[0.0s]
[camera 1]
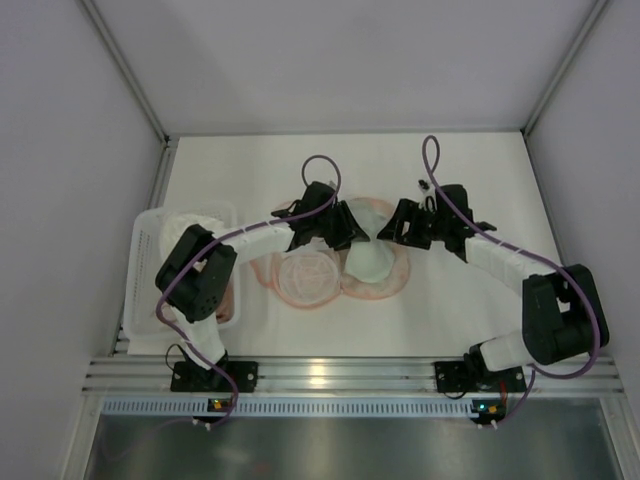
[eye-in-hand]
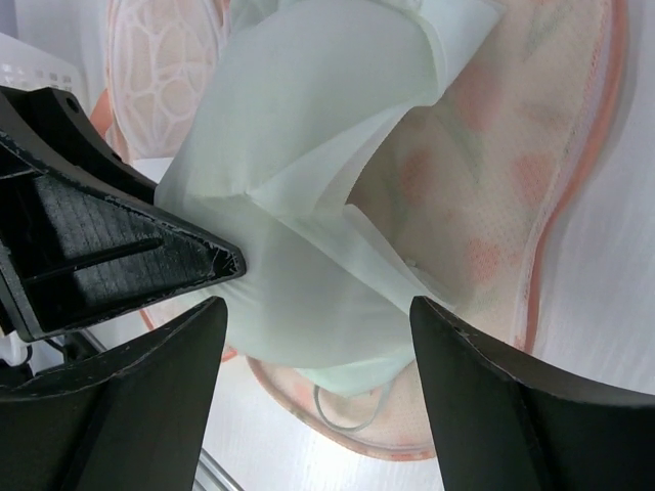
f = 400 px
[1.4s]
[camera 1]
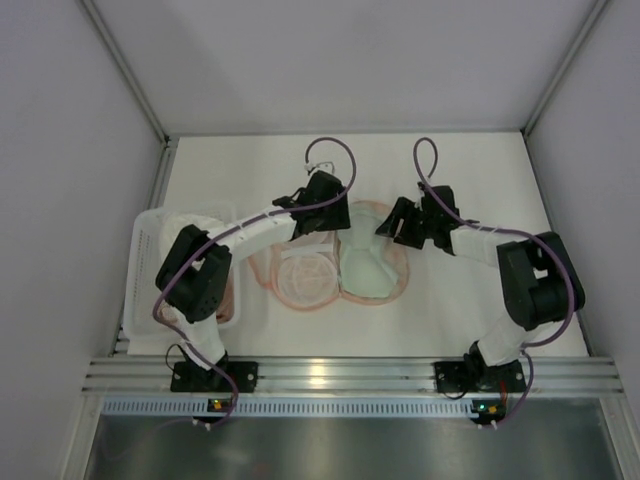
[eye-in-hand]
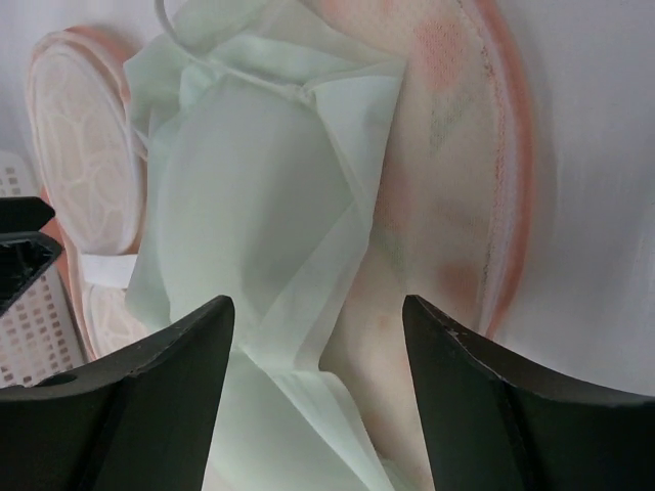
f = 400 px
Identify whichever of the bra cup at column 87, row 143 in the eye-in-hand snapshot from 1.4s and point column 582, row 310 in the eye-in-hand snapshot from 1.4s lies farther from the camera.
The bra cup at column 87, row 143 in the eye-in-hand snapshot from 1.4s

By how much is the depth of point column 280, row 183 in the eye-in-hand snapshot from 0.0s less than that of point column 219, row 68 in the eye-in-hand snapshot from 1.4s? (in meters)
0.029 meters

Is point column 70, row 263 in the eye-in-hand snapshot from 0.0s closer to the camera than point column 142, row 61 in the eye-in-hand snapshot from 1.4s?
Yes

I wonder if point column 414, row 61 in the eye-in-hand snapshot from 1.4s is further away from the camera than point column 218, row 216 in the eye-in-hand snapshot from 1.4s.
No

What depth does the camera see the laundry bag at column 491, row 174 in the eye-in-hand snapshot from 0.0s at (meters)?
Approximately 0.181 meters

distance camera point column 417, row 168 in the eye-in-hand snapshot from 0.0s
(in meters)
Approximately 0.203 meters

